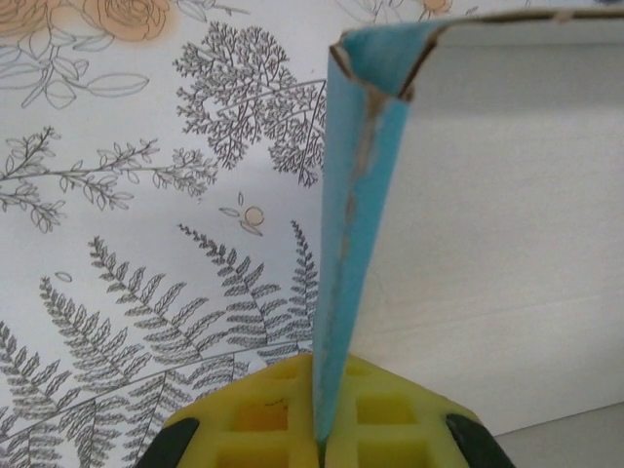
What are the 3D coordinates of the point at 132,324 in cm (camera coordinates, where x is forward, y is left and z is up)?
(13.2, 6.4, -3.1)

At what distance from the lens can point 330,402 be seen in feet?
0.215

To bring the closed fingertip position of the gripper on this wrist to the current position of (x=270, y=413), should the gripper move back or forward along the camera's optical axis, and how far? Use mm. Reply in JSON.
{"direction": "back", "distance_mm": 21}

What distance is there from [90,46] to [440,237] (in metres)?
0.139

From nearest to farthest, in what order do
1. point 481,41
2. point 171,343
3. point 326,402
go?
point 326,402
point 481,41
point 171,343

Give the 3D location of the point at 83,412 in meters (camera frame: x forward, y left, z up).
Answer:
(0.125, 0.077, -0.059)

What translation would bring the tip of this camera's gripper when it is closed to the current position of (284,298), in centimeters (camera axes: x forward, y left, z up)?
(5.8, 1.4, 0.9)

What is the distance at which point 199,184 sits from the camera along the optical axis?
144 millimetres

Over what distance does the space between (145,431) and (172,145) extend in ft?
0.336

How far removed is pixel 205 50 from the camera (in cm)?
14.8

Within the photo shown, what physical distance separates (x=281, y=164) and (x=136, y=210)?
5.8 centimetres

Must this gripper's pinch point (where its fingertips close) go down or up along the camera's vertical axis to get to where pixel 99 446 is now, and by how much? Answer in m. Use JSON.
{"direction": "down", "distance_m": 0.036}

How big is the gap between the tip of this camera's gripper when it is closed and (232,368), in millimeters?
61

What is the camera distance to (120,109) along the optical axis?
136 mm

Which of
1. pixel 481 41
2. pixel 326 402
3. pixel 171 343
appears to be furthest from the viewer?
pixel 171 343

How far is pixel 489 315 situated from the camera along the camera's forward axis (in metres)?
0.136

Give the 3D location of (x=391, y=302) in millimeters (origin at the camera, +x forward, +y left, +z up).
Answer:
(124, -25, -22)

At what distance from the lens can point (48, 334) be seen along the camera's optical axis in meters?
0.123

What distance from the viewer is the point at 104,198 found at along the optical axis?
0.132 m

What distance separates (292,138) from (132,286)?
83 millimetres

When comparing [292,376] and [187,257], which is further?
[187,257]

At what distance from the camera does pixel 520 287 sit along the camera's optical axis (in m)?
0.136

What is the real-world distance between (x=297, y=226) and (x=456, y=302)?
6.7 cm

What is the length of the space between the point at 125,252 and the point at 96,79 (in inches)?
2.46

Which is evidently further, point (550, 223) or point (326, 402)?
point (550, 223)

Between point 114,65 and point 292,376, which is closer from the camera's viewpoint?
point 292,376

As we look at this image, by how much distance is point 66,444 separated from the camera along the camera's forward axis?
0.123m
